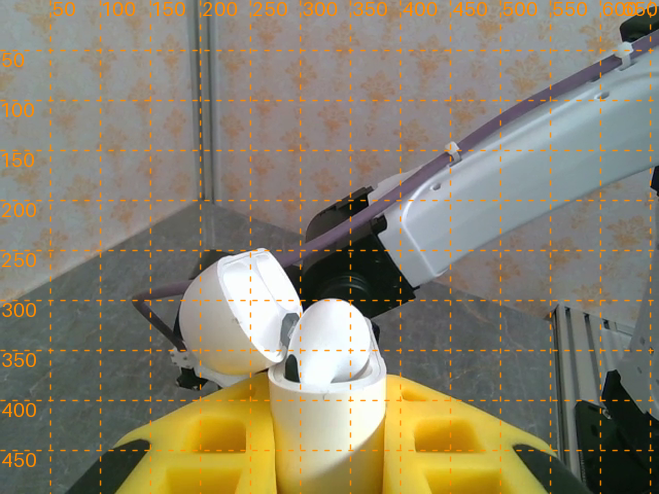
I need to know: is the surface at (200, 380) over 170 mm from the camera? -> yes
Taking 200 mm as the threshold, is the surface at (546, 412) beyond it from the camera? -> yes
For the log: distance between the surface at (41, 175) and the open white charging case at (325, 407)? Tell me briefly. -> Somewhere around 649 mm.
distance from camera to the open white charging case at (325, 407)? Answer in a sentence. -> The camera is 63 mm from the open white charging case at (325, 407).
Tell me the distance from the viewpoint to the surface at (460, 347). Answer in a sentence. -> It's roughly 576 mm from the lens.
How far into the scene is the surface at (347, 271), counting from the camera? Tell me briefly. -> Estimated at 246 mm.
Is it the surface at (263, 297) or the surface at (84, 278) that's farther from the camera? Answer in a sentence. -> The surface at (84, 278) is farther.
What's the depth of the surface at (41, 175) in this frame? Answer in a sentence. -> Its depth is about 561 mm.
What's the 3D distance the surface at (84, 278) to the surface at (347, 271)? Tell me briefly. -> Approximately 518 mm.
